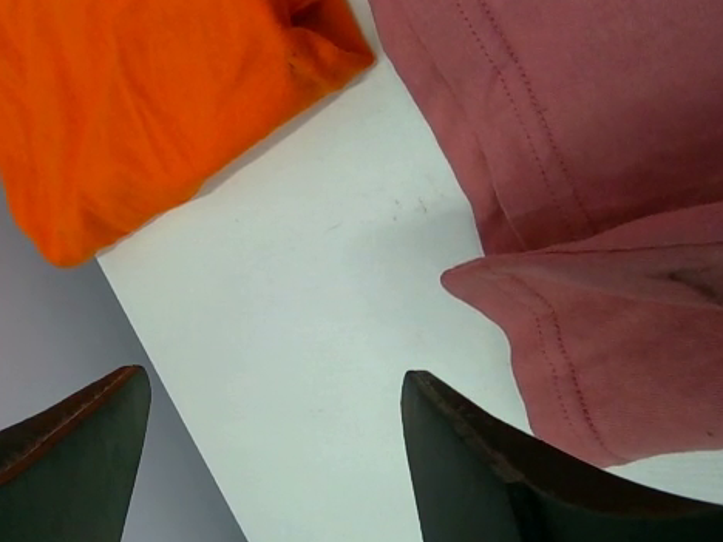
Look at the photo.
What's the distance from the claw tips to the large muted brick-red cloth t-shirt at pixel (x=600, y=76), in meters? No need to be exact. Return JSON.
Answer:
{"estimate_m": 0.11}
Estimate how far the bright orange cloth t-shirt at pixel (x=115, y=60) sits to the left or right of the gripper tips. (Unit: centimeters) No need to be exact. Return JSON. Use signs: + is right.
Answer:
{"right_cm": -7}
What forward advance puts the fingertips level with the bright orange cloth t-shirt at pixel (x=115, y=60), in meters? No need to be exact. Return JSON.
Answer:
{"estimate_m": 0.16}
